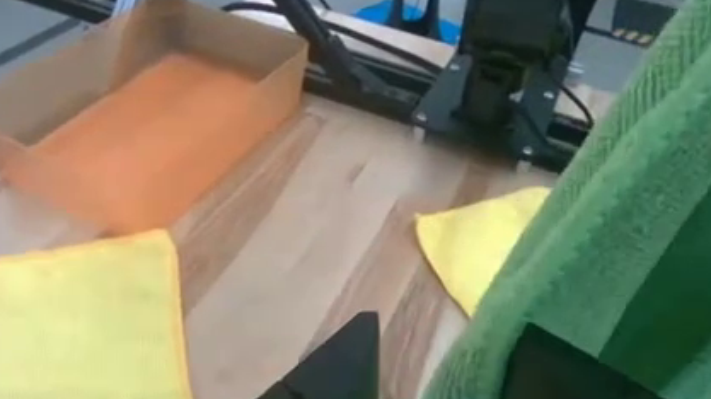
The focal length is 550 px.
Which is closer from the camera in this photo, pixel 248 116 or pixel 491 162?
pixel 248 116

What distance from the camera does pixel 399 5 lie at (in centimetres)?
187.5

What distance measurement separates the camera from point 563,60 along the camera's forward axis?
1.967 ft

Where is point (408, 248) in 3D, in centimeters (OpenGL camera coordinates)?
(4.4, -4.0, -45.2)

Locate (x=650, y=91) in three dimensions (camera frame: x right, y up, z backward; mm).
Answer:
(50, 18, -92)

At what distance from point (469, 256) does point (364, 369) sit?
374 mm

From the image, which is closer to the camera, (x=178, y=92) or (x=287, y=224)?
(x=287, y=224)

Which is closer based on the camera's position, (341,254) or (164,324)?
(164,324)

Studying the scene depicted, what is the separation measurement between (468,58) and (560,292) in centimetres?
54.7

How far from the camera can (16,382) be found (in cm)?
34.7

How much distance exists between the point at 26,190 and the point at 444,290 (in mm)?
350

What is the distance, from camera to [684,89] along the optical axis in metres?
0.088

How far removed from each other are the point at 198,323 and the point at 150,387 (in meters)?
0.055

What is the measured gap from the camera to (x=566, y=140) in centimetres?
54.9

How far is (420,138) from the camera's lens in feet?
1.829

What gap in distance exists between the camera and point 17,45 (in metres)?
2.195

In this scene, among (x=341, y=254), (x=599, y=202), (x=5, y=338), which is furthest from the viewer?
(x=341, y=254)

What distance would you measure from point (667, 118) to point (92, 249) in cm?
42.0

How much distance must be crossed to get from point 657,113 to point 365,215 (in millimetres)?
390

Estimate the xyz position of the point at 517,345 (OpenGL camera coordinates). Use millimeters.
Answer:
(26, -24, -88)

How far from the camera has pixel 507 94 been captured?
51.8 cm

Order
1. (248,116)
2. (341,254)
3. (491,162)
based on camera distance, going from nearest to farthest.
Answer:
(341,254), (248,116), (491,162)

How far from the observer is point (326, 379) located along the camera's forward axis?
74 mm
